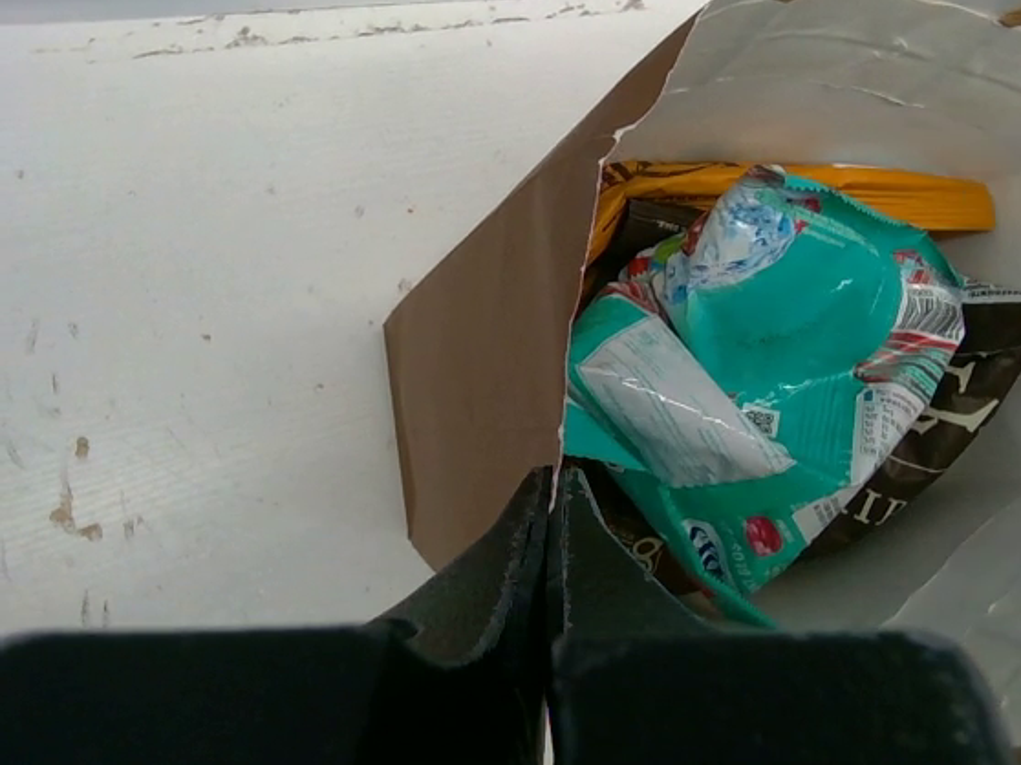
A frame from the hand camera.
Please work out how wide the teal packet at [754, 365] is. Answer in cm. Close to 9.6 centimeters.
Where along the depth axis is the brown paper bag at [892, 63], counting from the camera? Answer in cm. It's about 20.1 centimeters away.
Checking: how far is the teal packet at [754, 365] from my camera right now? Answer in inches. About 8.3 inches.
